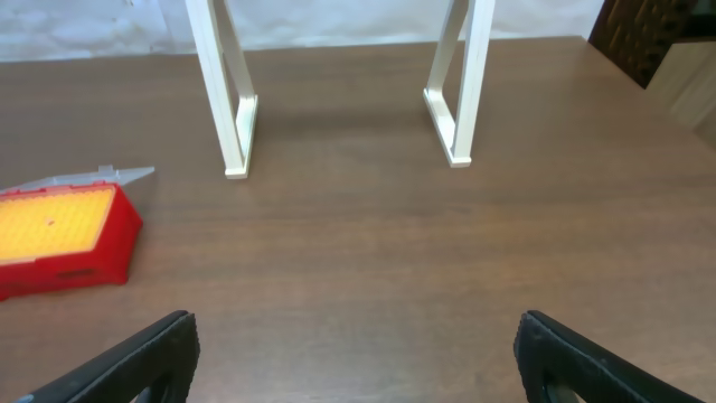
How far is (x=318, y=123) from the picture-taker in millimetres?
536

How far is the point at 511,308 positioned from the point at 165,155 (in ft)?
1.500

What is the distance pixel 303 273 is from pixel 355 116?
0.271 m

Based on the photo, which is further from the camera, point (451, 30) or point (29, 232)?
point (451, 30)

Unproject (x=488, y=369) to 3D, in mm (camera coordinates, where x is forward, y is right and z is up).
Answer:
(312, 113, -142)

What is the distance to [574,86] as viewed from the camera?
604 millimetres

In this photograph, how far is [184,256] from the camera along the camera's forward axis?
385mm

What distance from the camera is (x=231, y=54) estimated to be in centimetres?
47.4

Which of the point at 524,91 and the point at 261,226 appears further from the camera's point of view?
the point at 524,91

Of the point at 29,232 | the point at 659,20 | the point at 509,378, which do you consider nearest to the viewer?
the point at 509,378

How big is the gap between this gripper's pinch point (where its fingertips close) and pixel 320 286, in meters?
0.272

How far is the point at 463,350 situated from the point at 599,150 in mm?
358

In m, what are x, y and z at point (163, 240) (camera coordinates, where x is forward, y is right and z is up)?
(0.398, -0.210, -0.040)

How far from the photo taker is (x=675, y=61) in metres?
0.855

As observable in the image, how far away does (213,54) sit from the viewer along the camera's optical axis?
0.373 m

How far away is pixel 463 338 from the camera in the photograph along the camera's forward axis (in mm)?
330

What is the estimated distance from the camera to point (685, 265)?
379mm

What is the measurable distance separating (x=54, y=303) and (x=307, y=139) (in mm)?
332

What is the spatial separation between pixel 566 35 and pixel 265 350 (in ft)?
2.620

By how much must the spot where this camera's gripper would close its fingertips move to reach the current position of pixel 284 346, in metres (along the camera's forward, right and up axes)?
(0.225, -0.063, -0.096)

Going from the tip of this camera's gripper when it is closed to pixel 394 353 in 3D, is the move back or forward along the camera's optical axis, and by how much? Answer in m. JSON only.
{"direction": "forward", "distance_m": 0.222}

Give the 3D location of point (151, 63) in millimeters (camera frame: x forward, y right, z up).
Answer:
(640, -360, 247)

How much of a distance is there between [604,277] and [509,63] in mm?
433

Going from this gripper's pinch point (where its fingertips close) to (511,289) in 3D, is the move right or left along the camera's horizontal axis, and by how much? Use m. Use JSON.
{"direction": "right", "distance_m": 0.154}

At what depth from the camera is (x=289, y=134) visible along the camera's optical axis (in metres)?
0.518

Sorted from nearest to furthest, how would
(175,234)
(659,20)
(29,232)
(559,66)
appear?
1. (29,232)
2. (175,234)
3. (559,66)
4. (659,20)

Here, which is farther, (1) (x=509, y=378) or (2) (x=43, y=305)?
(2) (x=43, y=305)
